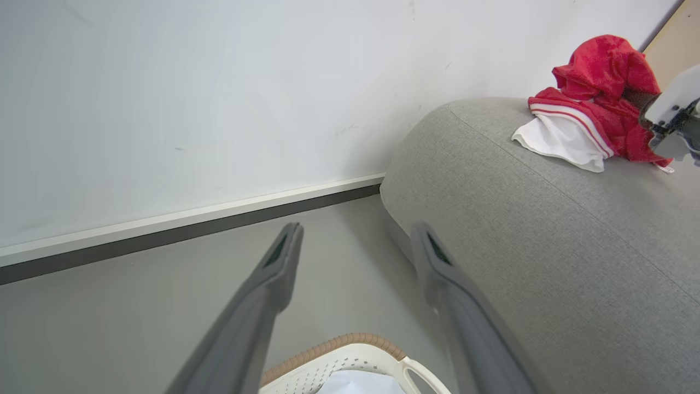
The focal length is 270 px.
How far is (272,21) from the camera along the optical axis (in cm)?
33.9

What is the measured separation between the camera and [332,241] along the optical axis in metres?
0.60

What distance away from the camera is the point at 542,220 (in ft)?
1.09

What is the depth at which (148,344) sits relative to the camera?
36.7 cm

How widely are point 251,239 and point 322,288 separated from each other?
17.5 centimetres

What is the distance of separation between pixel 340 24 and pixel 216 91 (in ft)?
0.67

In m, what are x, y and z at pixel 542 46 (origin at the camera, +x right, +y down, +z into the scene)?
(0.510, -0.431, 0.682)

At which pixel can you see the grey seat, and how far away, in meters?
(520,230), 0.347 meters

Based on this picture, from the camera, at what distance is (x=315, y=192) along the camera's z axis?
603 mm

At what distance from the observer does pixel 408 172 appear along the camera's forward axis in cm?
48.5

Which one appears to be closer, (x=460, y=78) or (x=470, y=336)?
(x=470, y=336)

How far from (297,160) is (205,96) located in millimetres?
200

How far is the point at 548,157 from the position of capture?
1.168 ft

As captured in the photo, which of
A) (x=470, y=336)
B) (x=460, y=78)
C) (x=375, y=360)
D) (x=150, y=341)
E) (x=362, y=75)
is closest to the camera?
(x=470, y=336)

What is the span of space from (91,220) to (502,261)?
603 mm

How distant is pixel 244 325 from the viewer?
0.219ft

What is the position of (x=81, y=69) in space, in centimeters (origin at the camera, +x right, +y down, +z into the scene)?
(-28.9, -15.0, 27.1)

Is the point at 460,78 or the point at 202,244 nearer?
the point at 202,244

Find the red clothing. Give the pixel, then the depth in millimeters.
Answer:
(596, 103), 370 millimeters
